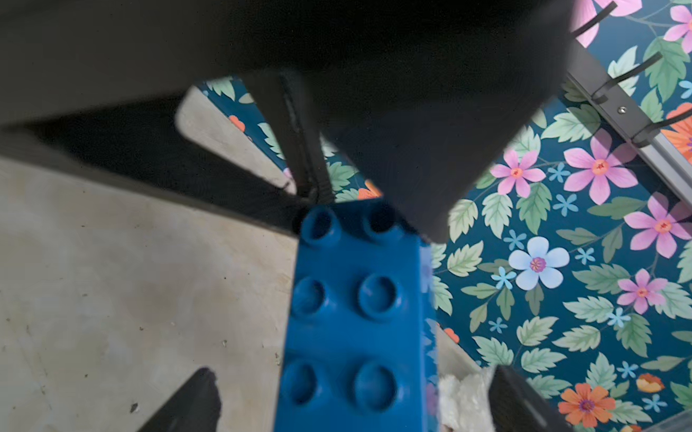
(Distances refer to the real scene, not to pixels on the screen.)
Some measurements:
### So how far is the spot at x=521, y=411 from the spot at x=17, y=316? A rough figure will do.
11 in

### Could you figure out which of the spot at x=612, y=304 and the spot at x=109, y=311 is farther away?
the spot at x=612, y=304

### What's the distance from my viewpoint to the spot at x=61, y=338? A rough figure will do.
9 in

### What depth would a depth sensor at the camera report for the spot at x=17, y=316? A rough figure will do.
9 in

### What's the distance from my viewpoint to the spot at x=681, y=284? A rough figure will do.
20 in

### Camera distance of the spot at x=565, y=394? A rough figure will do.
24 in

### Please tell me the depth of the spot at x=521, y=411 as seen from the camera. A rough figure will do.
3 in

